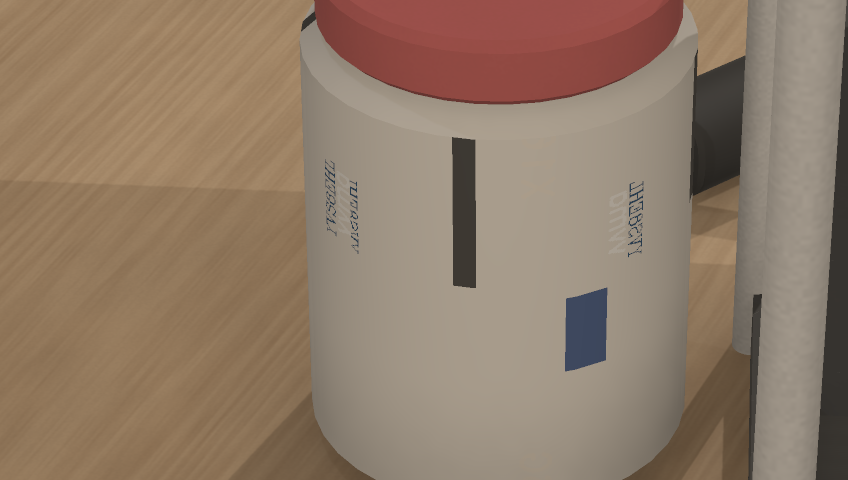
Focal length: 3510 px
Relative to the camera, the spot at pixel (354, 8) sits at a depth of 70.8cm.
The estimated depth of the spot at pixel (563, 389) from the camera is 73.9cm.
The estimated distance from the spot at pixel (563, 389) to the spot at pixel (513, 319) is 2.2cm.
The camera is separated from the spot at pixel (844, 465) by 47.5cm.
